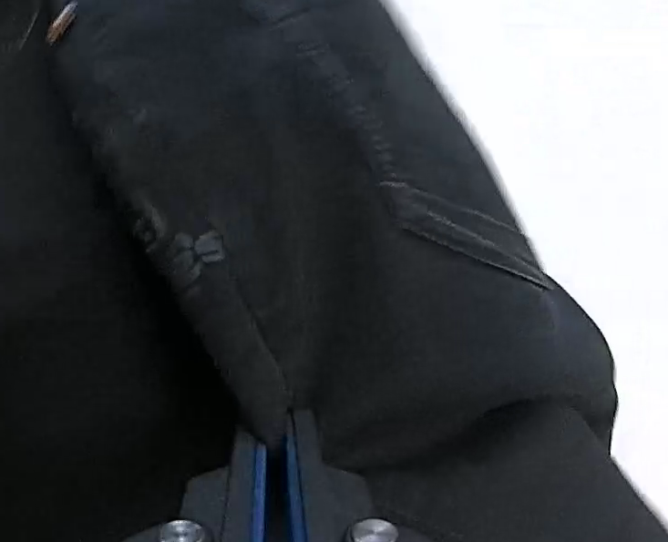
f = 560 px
The point at <116, 282> is how far from the camera?
Answer: around 17.8 cm
The point at <278, 116> is how far from the camera?
Answer: around 17.9 cm
The point at <11, 364> is how far from the camera?
Answer: around 15.3 cm
The point at <90, 227> is how far from the camera?
Answer: around 18.1 cm
The point at <643, 86> is how far from the camera?
Answer: around 42.0 cm
The point at <213, 110> is how far from the camera?
Answer: around 17.1 cm
Work out how far the point at <625, 351> is from the camera's viewpoint.
Answer: around 29.8 cm
